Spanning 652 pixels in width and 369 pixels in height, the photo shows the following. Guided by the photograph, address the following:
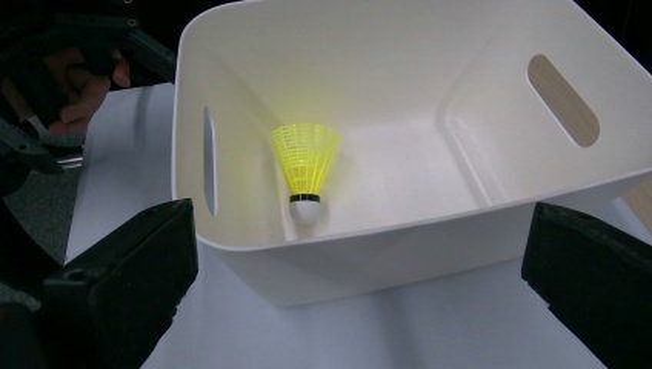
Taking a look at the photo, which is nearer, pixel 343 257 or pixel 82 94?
pixel 343 257

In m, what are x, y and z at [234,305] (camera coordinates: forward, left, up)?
(0.269, 0.073, -0.098)

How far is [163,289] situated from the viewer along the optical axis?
0.071 metres

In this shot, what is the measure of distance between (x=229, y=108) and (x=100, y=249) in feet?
0.729

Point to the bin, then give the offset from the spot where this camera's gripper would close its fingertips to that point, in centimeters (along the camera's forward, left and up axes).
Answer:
(385,265), offset (8.1, -2.6, -4.0)

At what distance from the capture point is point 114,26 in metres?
0.225

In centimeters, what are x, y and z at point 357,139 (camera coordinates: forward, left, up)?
(34.8, -3.3, 4.7)

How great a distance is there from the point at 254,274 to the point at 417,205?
18.2cm

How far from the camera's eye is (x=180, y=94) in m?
0.185

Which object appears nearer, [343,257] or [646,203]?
[343,257]

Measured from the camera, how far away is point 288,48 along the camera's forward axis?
0.869 feet

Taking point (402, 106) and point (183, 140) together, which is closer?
point (183, 140)

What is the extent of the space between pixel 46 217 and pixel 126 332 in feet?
4.268

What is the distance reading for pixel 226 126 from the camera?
0.858 ft

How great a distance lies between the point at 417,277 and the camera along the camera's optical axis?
246 millimetres

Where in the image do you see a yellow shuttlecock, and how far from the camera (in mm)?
(306, 165), 286 mm

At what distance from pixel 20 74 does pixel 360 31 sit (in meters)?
0.250

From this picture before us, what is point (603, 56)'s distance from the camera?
0.690 feet

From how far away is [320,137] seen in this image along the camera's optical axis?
11.42 inches
